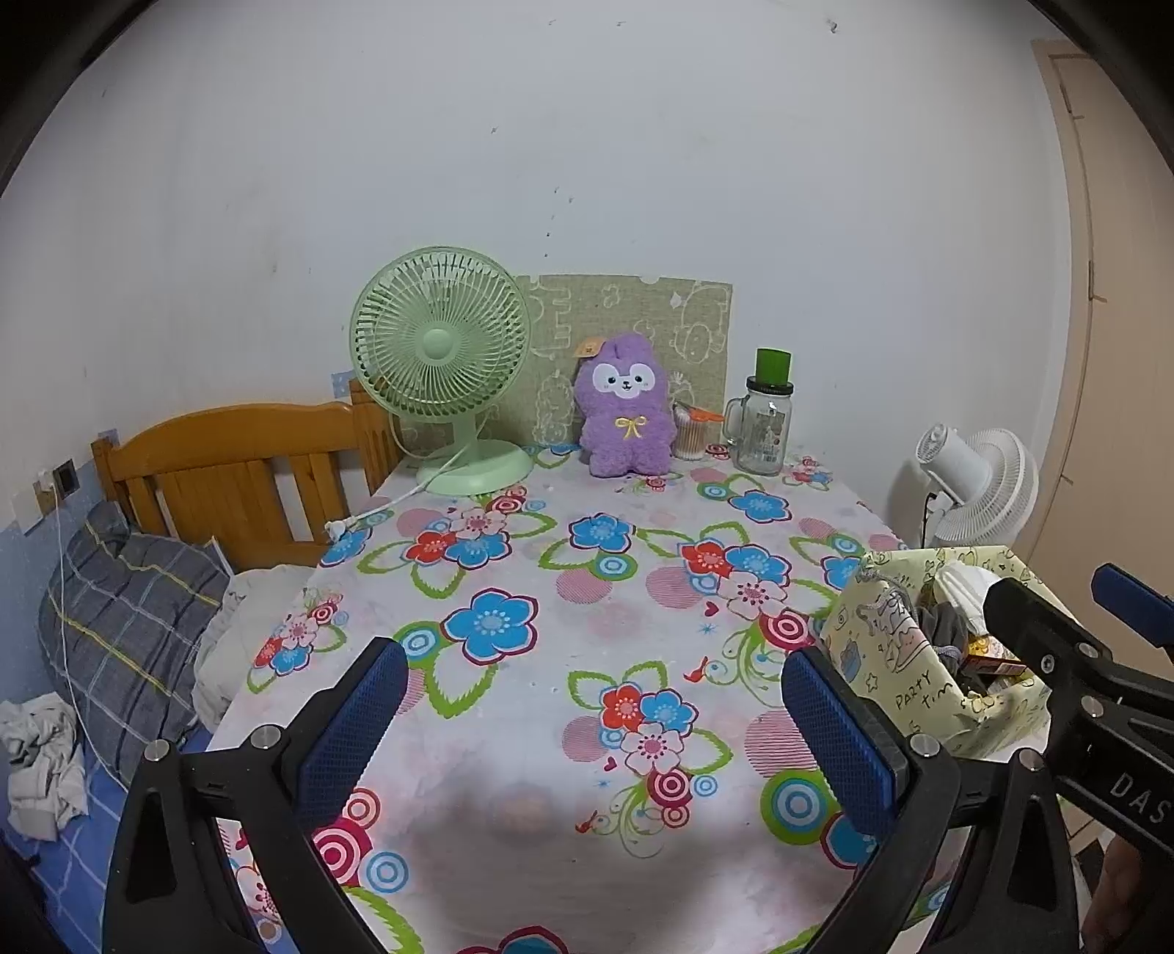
* **the purple plush toy width (real):** 12.4cm
* **nearer the camera, the green fan or the purple plush toy:** The green fan
* **est. distance the purple plush toy at pixel (621, 389) to the green fan at pixel (442, 319):** 27.6cm
